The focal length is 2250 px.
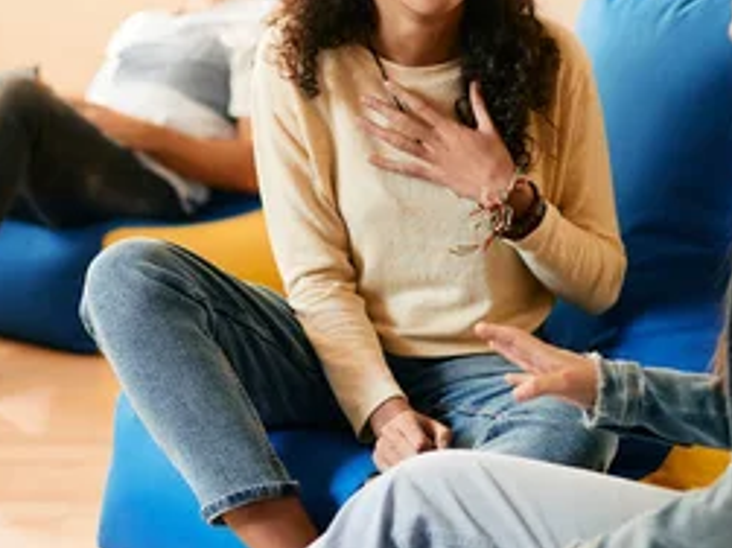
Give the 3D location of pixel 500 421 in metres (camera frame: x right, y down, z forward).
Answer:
(0.15, 0.16, 2.53)

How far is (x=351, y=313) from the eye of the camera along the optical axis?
2.64 m

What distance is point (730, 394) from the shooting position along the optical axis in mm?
1852

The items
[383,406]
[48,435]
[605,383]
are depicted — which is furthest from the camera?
[48,435]

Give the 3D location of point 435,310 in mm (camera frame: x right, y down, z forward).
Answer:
(83, 43, 2683)

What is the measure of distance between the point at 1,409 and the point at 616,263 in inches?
64.2

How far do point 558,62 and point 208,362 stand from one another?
571 mm

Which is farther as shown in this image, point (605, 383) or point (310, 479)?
point (310, 479)

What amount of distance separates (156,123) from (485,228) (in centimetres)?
169

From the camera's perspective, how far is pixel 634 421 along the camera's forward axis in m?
2.09

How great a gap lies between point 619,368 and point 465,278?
62 centimetres

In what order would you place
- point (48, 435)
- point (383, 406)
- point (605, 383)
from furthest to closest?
point (48, 435), point (383, 406), point (605, 383)

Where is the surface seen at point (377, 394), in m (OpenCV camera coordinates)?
(0.01, 0.14, 2.57)

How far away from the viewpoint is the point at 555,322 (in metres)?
2.98

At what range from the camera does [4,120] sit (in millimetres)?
4189

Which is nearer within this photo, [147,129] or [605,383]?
[605,383]

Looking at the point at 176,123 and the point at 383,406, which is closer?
the point at 383,406

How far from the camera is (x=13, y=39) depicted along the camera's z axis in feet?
23.1

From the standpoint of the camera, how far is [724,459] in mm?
2741

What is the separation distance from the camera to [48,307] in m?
4.42

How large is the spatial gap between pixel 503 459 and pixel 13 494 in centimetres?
152

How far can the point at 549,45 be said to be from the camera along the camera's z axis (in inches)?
108

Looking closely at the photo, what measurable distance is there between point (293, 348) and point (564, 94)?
45 centimetres
